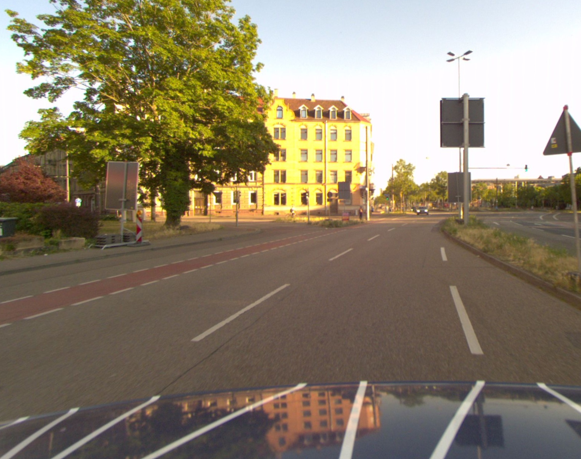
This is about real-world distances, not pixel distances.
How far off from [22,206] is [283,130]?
4162 cm

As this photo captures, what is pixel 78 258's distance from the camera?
1387cm

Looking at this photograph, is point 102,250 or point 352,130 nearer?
point 102,250

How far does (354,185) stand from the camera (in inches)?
2133

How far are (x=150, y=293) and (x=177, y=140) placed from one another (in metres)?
14.5

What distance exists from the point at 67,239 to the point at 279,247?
320 inches

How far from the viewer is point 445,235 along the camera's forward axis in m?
15.7

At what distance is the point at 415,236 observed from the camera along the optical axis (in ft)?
55.2

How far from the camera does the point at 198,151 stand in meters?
22.6

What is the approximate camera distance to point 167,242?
18.4 meters

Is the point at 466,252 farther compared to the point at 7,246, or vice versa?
the point at 7,246

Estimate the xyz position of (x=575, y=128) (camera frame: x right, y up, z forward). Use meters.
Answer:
(4.53, 1.60, 4.59)

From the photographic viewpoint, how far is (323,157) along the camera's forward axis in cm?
5513

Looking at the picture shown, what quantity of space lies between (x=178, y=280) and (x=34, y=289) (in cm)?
307

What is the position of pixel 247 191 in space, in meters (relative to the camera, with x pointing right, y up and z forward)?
(-5.86, 6.01, 56.30)

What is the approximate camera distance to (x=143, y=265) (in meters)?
12.4

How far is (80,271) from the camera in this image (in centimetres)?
1183

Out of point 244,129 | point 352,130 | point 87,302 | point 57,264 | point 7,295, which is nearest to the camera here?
point 87,302

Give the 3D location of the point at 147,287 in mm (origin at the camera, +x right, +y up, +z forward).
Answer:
(-2985, -1260, 8643)

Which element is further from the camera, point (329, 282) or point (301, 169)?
point (301, 169)

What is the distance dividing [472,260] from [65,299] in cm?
961

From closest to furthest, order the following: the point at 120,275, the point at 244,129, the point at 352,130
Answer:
the point at 120,275, the point at 244,129, the point at 352,130

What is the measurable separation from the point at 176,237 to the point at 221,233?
3923 mm
